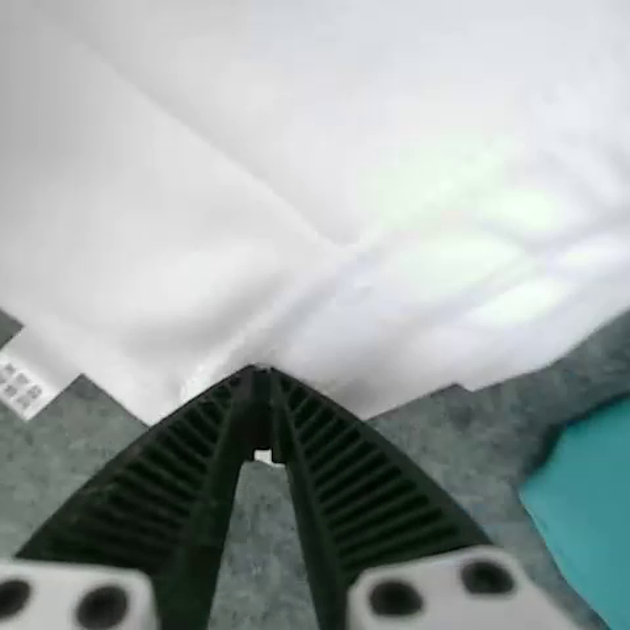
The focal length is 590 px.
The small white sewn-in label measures 1.8cm across.
